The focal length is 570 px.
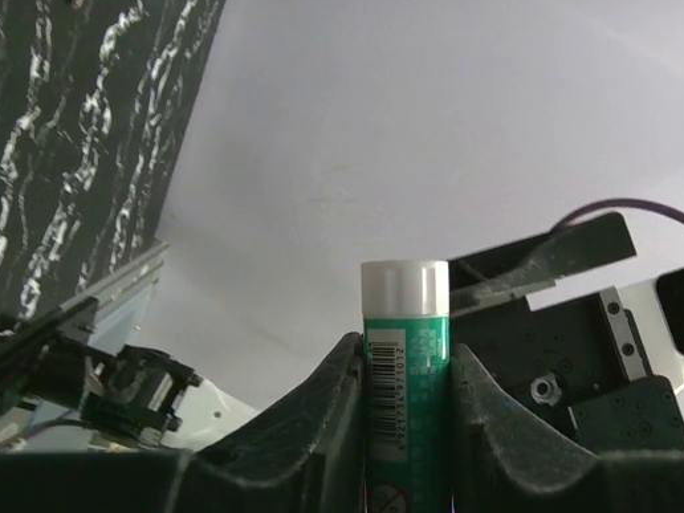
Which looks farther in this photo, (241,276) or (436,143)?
(241,276)

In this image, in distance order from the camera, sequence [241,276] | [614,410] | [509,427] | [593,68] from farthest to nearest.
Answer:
[241,276], [593,68], [614,410], [509,427]

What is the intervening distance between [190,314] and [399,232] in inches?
13.41

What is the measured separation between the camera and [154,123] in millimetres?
654

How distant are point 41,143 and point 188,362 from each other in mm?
518

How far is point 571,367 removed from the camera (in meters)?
0.252

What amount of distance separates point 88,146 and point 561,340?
1.457 ft

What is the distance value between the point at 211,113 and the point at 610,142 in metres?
0.523

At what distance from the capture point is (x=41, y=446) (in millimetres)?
678

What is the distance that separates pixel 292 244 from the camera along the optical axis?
0.828 m

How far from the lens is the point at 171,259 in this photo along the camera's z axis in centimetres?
86.2

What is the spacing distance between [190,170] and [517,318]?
2.092ft

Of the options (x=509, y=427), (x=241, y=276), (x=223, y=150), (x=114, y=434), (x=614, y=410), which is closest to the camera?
(x=509, y=427)

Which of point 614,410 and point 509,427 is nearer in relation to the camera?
point 509,427

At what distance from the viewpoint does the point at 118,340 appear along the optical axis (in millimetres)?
826

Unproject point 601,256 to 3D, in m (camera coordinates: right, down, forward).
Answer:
(0.112, 0.000, 0.237)

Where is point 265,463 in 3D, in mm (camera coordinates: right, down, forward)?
(-9, 25, 70)

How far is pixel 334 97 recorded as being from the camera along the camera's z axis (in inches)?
29.90

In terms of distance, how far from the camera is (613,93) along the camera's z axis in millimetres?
705

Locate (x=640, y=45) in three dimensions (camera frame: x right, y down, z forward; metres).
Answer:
(0.378, -0.268, 0.688)

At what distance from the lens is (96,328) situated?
707 mm

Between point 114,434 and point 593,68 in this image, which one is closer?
point 114,434

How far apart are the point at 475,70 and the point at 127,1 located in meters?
0.418
